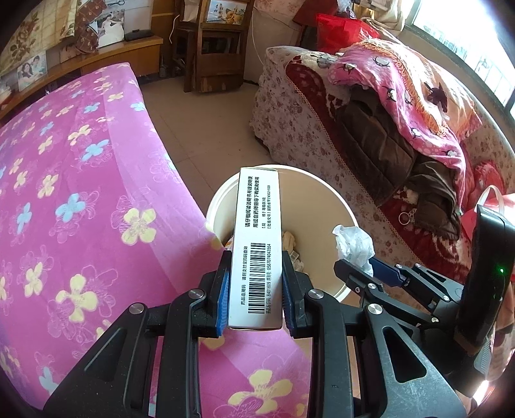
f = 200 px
- Tearing strips off a print of this image starting at its top, which of the brown coat or the wrapper is torn away first?
A) the wrapper B) the brown coat
- B) the brown coat
- If you had to point to where the brown coat is, would you point right or left of centre?
A) left B) right
- B) right
- Using a depth slice that isolates whichever of the wrapper and the brown coat is nearer, would the slice contain the brown coat?
A) yes B) no
- B) no
